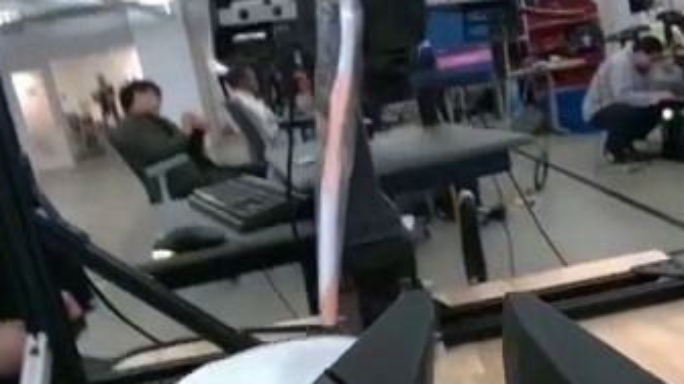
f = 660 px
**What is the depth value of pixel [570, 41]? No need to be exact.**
roughly 569 cm

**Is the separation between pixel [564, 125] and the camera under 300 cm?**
no

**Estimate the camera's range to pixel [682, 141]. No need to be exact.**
roughly 473 cm

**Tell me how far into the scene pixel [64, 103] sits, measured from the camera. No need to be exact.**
roughly 513 cm

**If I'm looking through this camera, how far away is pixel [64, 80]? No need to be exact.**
roughly 510 cm

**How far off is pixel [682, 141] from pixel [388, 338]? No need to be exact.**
roughly 531 cm

